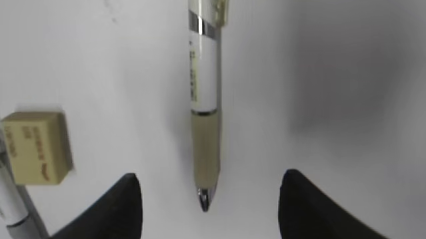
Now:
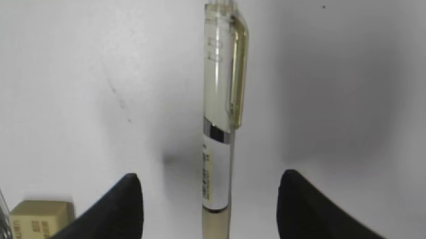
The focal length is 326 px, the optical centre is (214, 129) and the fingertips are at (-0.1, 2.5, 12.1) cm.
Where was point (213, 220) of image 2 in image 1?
[202, 122]
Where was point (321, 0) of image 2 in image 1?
out of view
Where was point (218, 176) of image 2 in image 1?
[205, 74]
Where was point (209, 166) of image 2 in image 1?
[195, 64]
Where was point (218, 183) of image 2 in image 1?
[205, 82]
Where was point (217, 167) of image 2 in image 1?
[204, 64]
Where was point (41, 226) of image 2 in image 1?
[32, 132]
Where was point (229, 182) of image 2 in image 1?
[217, 83]
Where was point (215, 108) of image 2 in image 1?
out of view
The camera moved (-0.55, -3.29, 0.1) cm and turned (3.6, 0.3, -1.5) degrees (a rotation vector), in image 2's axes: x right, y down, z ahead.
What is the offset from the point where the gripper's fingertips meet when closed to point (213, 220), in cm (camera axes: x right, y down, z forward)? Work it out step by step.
Match in image 1: (202, 122)
Lens distortion: small
Corrected for the turn = (202, 122) rotated by (-3.6, -0.3, 1.5) degrees = (200, 142)
Disparity in y = 142 − 220 = -78 px
Pixels from centre = 142 − 129 = 13 px
Depth = (focal length × move down − pixels from centre × move ahead) / disparity = (326 × (-3.29) − 13 × 0.1) / (-78) = (-1072.54 − 1.3) / (-78) = -1073.84 / (-78) = 13.8 cm
Right of the camera = (x − centre x) × depth / focal length = (213 − 214) × 13.8 / 326 = 0.0 cm
Down from the camera = (y − centre y) × depth / focal length = (220 − 129) × 13.8 / 326 = 3.9 cm
Offset = (right, down, depth) − fingertips = (0.0, 3.9, 13.8) − (-0.1, 2.5, 12.1) = (0.1, 1.4, 1.7) cm
If I closed now, would that point be between the fingertips? maybe
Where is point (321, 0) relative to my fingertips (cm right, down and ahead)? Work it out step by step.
Match in image 1: out of view, so can't triangulate
Depth ≈ 11.8 cm
Right of the camera = (x − centre x) × depth / focal length = (321 − 214) × 11.8 / 326 = 3.9 cm
Down from the camera = (y − centre y) × depth / focal length = (0 − 129) × 11.8 / 326 = -4.7 cm
Offset = (right, down, depth) − fingertips = (3.9, -4.7, 11.8) − (-0.1, 2.5, 12.1) = (4.0, -7.2, -0.3) cm
If I closed now, would that point be between the fingertips? no
